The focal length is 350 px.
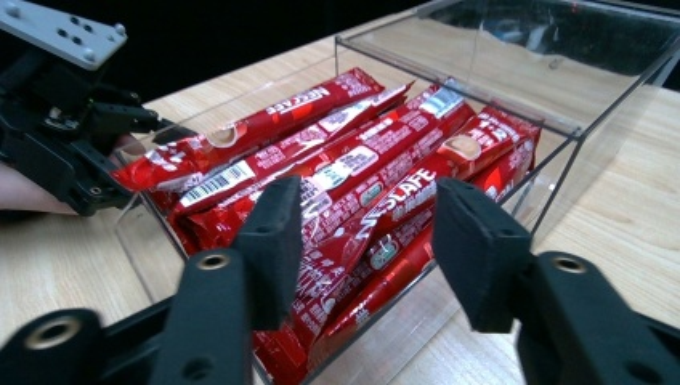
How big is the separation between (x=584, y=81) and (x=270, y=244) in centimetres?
32.8

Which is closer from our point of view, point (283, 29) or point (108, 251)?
point (108, 251)

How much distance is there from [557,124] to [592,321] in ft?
0.408

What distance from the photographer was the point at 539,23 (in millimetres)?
295

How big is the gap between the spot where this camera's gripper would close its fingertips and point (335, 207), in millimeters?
15

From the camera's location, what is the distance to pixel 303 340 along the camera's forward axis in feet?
0.315

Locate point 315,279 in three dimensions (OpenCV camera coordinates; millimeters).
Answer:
(-7, 25, 100)

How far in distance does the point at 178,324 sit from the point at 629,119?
0.281 m

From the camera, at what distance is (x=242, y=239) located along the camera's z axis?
70mm

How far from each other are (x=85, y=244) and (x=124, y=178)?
158 mm

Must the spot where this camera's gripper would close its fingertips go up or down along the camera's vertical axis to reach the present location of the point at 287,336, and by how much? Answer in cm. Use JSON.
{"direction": "down", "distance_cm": 3.4}

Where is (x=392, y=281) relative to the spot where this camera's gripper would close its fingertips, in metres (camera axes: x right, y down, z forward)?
(0.008, 0.023, 0.002)

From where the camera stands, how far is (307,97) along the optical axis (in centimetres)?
18.3

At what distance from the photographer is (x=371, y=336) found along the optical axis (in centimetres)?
10.7

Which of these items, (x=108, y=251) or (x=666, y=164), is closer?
(x=108, y=251)

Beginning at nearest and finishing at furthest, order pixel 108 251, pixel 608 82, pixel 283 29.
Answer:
pixel 108 251
pixel 608 82
pixel 283 29

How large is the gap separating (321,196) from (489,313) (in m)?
0.067

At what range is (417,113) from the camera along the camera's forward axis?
0.538 ft

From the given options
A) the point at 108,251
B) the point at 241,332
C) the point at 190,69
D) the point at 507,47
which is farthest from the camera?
the point at 190,69

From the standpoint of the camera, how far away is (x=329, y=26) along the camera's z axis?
1.334 meters

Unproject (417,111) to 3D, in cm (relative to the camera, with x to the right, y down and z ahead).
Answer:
(3.7, -3.8, 16.6)

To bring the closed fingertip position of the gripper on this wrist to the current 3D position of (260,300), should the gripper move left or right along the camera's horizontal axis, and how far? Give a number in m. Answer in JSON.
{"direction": "left", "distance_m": 0.025}

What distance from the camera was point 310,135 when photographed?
0.175 metres

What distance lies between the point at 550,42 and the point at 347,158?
26.4 centimetres

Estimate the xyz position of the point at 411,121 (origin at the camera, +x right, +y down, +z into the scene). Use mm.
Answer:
(33, -33, 160)

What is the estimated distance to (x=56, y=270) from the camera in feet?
0.777

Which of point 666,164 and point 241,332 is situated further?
point 666,164
